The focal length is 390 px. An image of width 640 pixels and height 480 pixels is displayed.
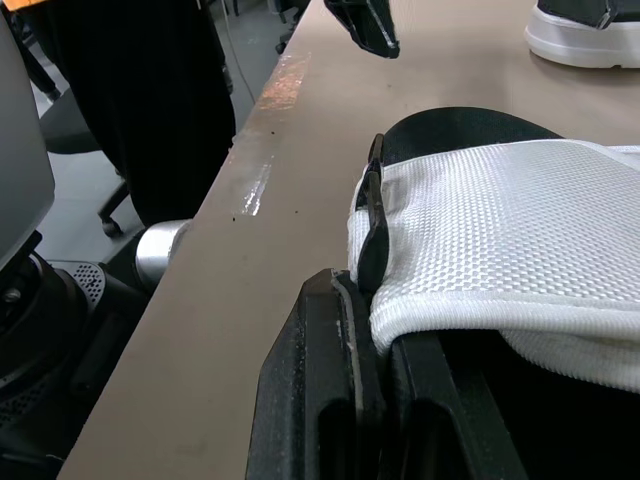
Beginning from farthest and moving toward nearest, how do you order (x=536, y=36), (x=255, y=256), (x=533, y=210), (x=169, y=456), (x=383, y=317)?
(x=536, y=36) > (x=255, y=256) > (x=169, y=456) > (x=533, y=210) > (x=383, y=317)

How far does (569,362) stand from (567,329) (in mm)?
13

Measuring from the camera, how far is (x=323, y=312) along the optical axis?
0.064 metres

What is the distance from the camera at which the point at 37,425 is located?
0.253 meters

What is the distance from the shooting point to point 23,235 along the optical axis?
0.223 metres

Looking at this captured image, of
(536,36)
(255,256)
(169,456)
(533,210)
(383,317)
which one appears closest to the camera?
(383,317)

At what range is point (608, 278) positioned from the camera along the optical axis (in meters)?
0.066

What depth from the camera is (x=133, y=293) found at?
13.01 inches

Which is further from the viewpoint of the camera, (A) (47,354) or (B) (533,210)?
(A) (47,354)

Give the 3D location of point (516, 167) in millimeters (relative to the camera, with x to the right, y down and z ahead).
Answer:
(54, -21, 107)

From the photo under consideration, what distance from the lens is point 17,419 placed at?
24.6cm

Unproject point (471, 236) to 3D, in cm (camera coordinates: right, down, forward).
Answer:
(2.9, -0.1, 7.7)

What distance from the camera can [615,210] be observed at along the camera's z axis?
88 millimetres

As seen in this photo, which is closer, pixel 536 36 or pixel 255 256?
pixel 255 256

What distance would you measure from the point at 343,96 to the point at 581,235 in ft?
0.685

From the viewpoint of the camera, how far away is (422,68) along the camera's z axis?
10.52 inches

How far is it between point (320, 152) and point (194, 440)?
0.510 feet

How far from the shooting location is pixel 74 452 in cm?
12.6

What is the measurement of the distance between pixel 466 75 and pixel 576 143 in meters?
0.153

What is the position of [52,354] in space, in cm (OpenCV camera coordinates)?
(-17.7, 7.3, 25.8)

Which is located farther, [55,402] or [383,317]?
[55,402]

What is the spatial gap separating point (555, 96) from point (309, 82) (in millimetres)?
157

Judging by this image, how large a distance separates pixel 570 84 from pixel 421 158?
0.173 meters
